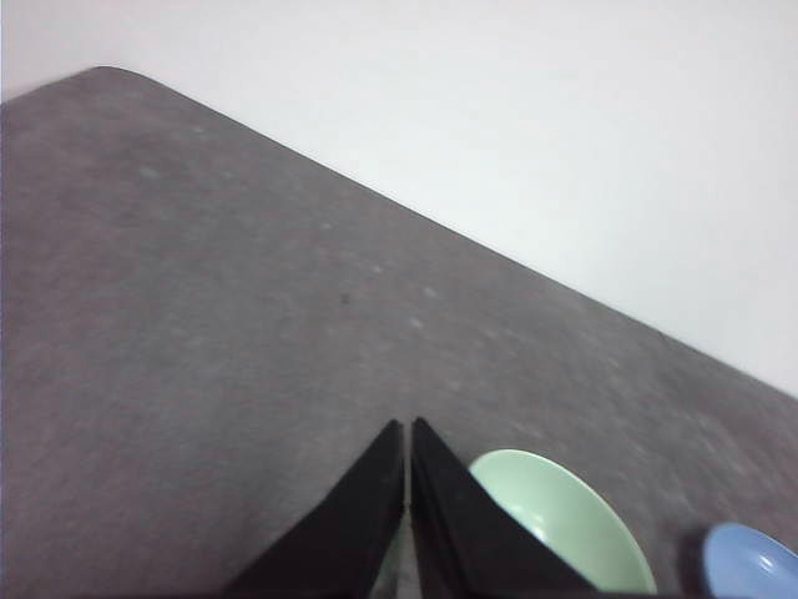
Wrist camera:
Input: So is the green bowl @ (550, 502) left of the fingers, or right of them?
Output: Right.
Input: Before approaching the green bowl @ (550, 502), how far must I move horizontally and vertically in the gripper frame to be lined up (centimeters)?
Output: 10 cm right, then 20 cm down.
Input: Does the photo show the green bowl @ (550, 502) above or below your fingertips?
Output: Below.
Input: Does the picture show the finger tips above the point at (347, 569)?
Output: Yes.
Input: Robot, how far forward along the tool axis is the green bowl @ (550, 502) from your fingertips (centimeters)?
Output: 21 cm.
